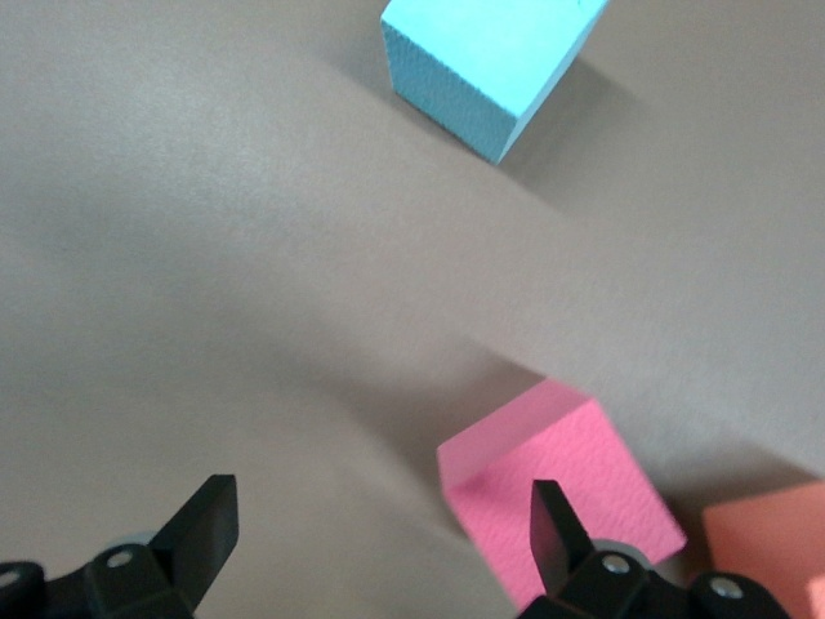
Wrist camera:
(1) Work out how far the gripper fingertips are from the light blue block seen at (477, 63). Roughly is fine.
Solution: Approx. 15 centimeters
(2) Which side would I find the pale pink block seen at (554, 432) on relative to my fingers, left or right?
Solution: Right
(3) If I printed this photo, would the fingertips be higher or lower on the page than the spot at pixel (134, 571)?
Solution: Higher
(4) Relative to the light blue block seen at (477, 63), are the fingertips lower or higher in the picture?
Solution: Lower
